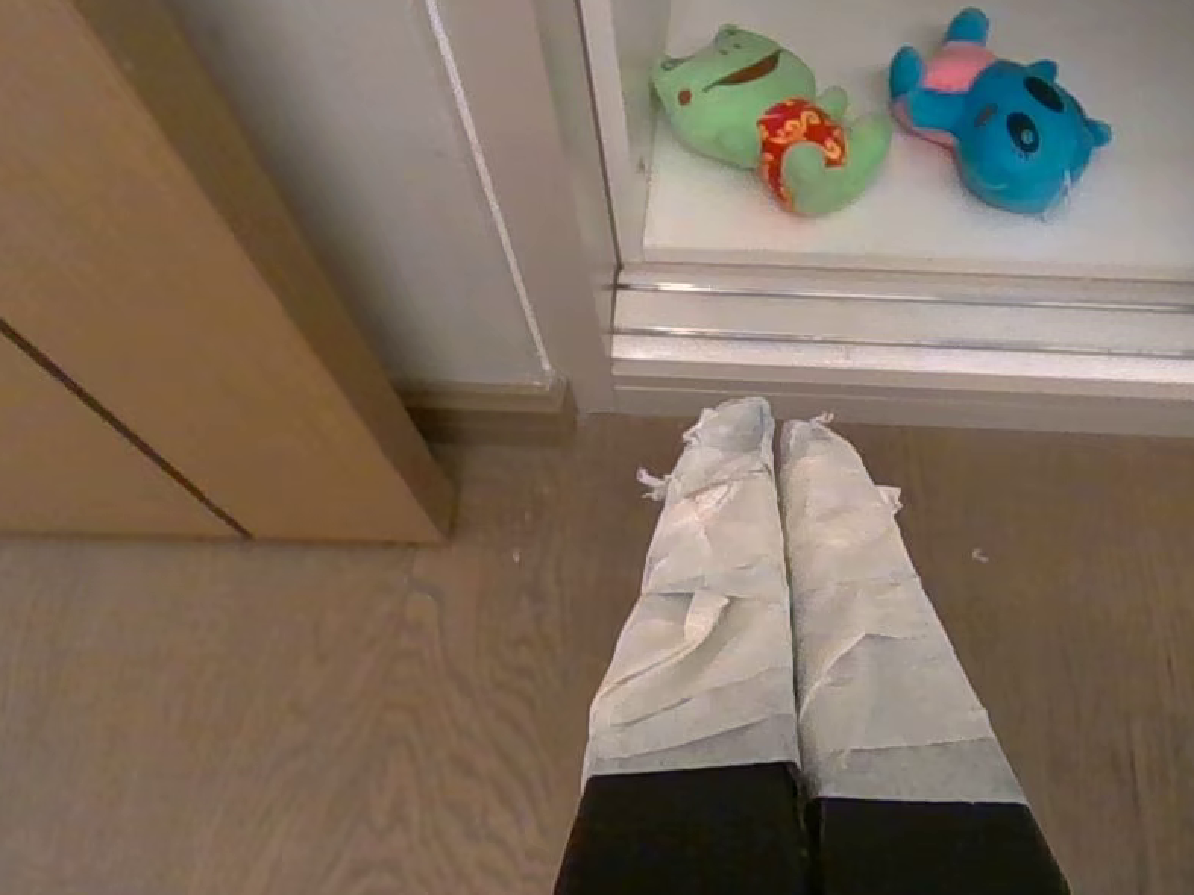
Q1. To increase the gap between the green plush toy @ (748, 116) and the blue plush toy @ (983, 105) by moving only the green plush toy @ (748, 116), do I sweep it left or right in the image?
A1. left

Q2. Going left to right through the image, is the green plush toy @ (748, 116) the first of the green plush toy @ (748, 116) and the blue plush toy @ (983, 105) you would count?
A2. yes

